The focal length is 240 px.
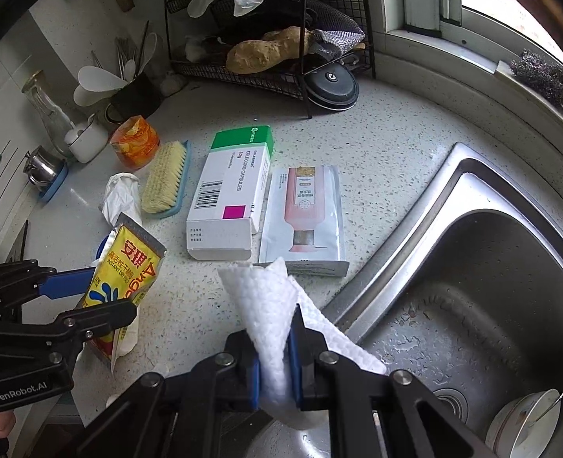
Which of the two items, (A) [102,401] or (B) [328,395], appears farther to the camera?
(A) [102,401]

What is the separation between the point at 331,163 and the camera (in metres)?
0.200

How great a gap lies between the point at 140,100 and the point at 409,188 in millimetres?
445

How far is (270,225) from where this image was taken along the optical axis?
179 millimetres

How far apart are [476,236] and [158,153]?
0.335 m

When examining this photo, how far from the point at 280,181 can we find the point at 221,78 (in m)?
0.234

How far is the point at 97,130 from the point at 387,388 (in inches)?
21.03

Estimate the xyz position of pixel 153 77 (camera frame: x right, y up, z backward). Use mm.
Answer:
(-242, 302, -342)

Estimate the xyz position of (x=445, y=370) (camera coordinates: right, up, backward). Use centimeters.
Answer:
(23.4, -19.0, -22.7)

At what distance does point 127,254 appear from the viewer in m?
0.130

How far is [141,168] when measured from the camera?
27.0 cm

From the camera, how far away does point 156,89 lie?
0.354m

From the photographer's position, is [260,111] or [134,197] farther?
[260,111]

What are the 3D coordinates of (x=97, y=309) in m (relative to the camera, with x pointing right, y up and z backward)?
(-0.100, -0.041, -0.094)

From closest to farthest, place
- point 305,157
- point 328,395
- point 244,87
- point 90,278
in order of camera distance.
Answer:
point 328,395, point 90,278, point 305,157, point 244,87

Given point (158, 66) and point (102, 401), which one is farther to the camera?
point (158, 66)

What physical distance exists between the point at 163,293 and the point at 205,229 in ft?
0.215

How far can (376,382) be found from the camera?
2.43 inches

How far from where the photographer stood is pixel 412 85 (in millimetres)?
229

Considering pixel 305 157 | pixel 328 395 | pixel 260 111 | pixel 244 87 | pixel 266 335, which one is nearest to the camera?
pixel 328 395

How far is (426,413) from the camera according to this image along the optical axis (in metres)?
0.044

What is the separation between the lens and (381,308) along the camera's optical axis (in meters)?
0.137

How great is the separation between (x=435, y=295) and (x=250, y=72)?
35.7cm
